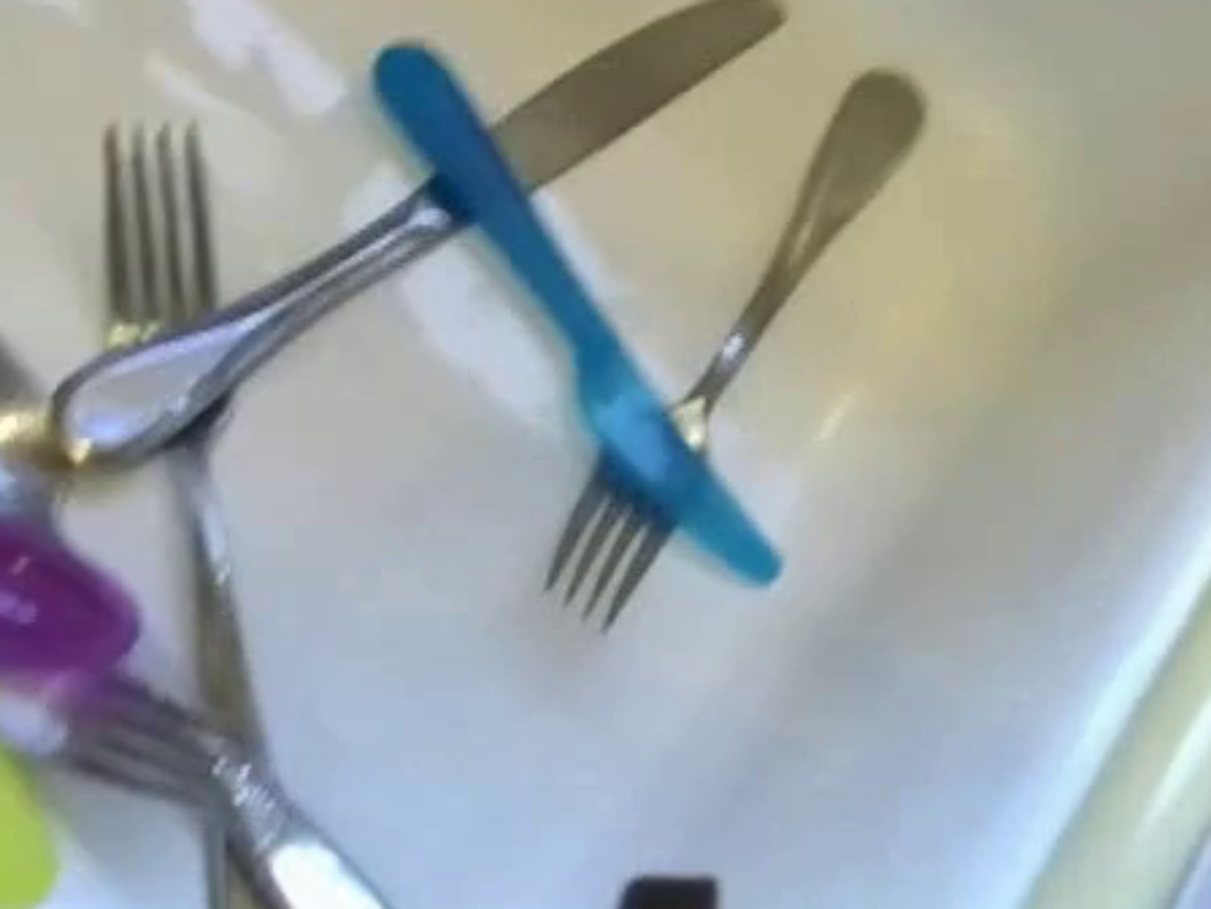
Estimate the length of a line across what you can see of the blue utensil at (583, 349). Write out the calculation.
Physical span ≈ 16.5 cm
Opposite edges: (384, 53), (733, 572)
Span in the image = sqrt((733 - 384)^2 + (572 - 53)^2) = 625 px
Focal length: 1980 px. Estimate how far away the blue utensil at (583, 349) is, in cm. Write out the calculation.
Depth = focal length * physical span / span in the image = 1980 * 16.5 / 625 = 52.3 cm
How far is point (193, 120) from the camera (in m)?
0.505
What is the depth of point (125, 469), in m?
0.479
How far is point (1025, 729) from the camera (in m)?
0.423
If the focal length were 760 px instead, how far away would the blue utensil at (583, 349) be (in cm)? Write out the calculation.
Depth = focal length * physical span / span in the image = 760 * 16.5 / 625 = 20.1 cm
